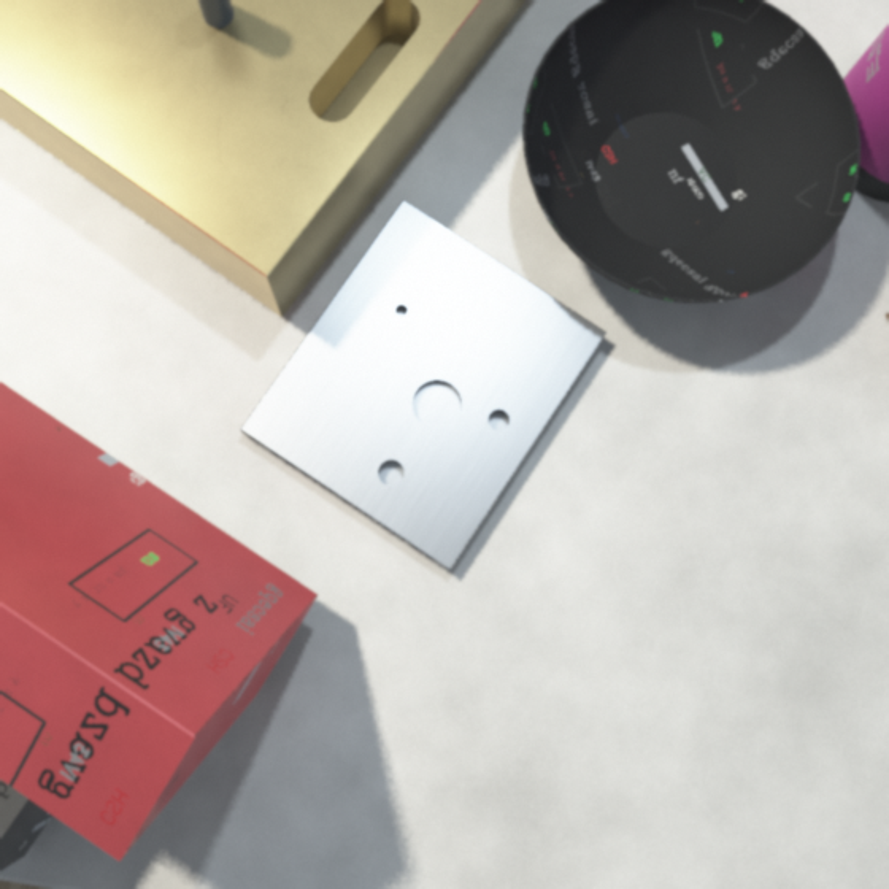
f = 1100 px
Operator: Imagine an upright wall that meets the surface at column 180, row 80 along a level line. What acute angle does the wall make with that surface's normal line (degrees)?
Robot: 0
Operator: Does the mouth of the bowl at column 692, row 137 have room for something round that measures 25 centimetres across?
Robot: No
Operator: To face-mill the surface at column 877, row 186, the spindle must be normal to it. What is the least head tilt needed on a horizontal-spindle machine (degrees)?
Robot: 0
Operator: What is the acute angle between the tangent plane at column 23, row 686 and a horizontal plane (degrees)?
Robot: 28
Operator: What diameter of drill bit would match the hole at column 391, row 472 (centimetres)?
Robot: 1
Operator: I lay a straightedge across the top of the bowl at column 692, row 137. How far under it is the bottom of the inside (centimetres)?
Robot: 4
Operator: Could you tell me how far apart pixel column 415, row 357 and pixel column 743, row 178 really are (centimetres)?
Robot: 14
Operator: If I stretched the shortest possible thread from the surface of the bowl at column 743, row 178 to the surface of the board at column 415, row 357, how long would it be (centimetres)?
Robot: 2
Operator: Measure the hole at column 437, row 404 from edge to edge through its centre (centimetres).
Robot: 2
